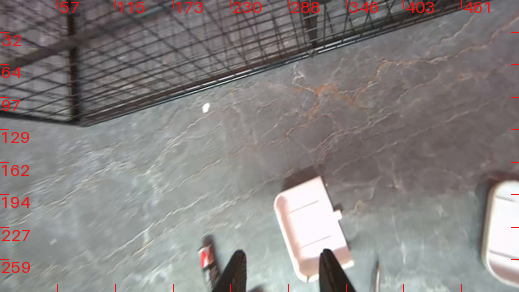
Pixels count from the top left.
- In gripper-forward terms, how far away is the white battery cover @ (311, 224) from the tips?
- Around 5.4 centimeters.
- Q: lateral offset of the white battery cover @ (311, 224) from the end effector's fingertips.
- Right by 2.4 centimeters.
